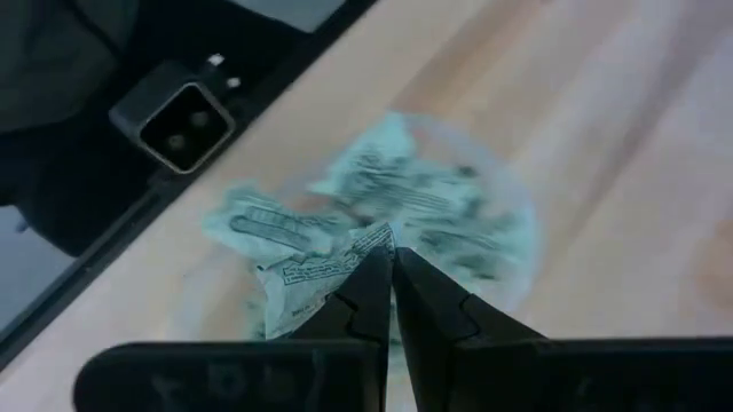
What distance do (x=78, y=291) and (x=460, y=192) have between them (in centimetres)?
21.8

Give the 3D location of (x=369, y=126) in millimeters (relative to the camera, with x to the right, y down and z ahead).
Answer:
(4, -46, 221)

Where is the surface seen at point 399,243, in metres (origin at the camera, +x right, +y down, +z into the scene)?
(0.014, 0.015, 0.146)

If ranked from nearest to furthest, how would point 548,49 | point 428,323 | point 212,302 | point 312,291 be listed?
1. point 428,323
2. point 312,291
3. point 212,302
4. point 548,49

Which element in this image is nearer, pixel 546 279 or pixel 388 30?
pixel 546 279

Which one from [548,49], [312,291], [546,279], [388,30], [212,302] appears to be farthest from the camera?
[388,30]

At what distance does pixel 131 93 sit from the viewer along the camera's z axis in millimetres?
187

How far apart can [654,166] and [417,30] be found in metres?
0.157

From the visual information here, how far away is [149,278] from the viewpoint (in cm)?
20.8

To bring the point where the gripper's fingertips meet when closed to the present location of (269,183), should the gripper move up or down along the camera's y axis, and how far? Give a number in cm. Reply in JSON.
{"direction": "up", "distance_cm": 3.1}

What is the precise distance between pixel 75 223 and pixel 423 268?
9.38 inches

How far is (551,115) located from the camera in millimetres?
206

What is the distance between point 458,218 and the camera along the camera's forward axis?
0.149 meters

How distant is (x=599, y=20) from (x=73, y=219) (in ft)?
1.135

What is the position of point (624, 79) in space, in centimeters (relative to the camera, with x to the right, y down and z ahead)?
(14.6, -7.0, 20.7)

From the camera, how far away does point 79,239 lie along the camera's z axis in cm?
22.4

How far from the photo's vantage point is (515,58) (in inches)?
8.78

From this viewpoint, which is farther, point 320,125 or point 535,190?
point 320,125

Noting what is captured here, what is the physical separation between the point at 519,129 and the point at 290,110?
13.7cm

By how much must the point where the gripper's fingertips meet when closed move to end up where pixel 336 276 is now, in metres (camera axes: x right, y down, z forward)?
(-0.020, 0.007, 0.026)

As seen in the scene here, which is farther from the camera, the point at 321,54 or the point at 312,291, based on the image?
the point at 321,54

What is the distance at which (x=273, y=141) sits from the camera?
0.228 meters

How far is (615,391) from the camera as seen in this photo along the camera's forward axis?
3.6 cm

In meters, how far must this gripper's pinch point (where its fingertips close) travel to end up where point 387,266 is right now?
0.017

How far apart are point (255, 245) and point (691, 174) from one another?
0.209 meters

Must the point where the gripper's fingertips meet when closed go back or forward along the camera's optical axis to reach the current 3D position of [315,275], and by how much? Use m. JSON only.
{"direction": "forward", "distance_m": 0.028}

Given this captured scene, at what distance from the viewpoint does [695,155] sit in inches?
7.28
